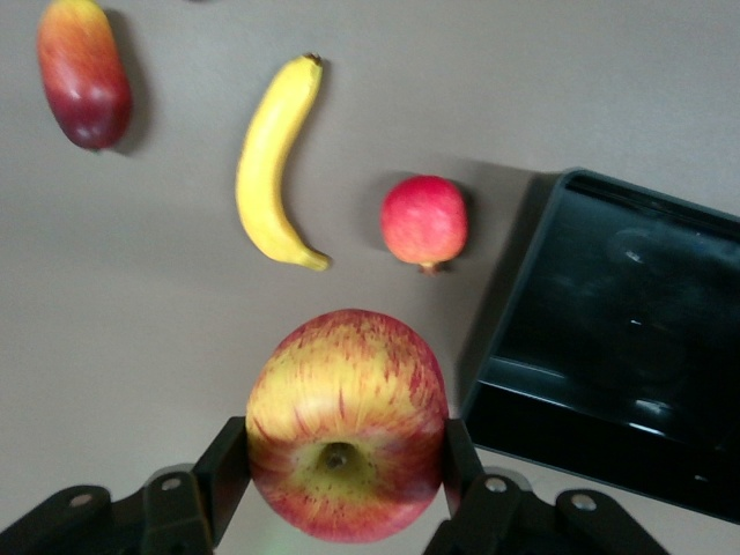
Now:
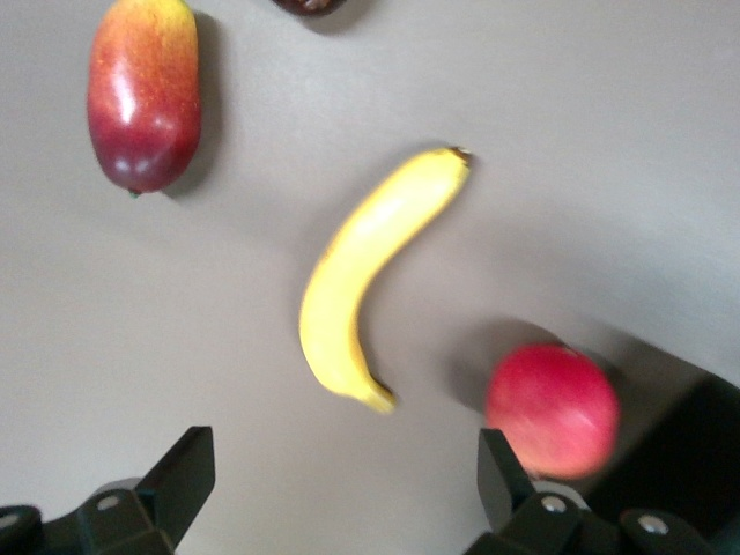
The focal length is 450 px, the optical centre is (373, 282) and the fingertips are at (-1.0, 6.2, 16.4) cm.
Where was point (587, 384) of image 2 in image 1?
[434, 186]
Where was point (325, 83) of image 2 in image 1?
[210, 36]
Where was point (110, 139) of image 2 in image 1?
[68, 111]
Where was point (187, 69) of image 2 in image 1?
[108, 47]
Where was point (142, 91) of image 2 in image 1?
[81, 71]
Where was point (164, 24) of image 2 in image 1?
[83, 19]
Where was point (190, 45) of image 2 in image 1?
[105, 31]
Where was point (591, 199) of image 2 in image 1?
[414, 67]
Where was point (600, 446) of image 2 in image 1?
[453, 225]
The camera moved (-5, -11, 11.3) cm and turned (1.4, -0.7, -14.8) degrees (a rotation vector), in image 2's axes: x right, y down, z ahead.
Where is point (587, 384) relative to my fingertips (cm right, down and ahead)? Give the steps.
Match in image 1: (434, 186)
Lens distortion: small
With the camera's turn undone = (434, 186) rotated by (-1.4, 0.7, 14.8) degrees = (460, 217)
Disparity in y = 217 - 384 = -167 px
Pixels from centre = 217 - 282 = -65 px
Depth = (focal length · move down - pixels from centre · move ahead) / disparity = (450 · (-11) - (-65) · 11.3) / (-167) = (-4950 - (-734.5)) / (-167) = -4215.5 / (-167) = 25.2 cm
Right of the camera ≈ 12.2 cm
Down from the camera ≈ 5.8 cm
From the fingertips = (right, down, depth) - fingertips = (12.2, 5.8, 25.2) - (-1.0, 6.2, 16.4) = (13.2, -0.4, 8.8) cm
Between the fingers? no
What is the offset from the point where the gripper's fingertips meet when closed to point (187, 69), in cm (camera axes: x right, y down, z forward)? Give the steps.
Match in image 1: (108, 47)
Lens distortion: small
With the camera's turn undone = (108, 47) rotated by (-1.4, 0.7, 14.8) degrees = (185, 4)
Disparity in y = 4 - 69 = -65 px
Pixels from centre = 4 - 282 = -278 px
Depth = (focal length · move down - pixels from centre · move ahead) / disparity = (450 · (-11) - (-278) · 11.3) / (-65) = (-4950 - (-3141.4)) / (-65) = -1808.6 / (-65) = 27.8 cm
Right of the camera ≈ -11.6 cm
Down from the camera ≈ -13.3 cm
From the fingertips = (right, down, depth) - fingertips = (-11.6, -13.3, 27.8) - (-1.0, 6.2, 16.4) = (-10.6, -19.5, 11.4) cm
Between the fingers? no
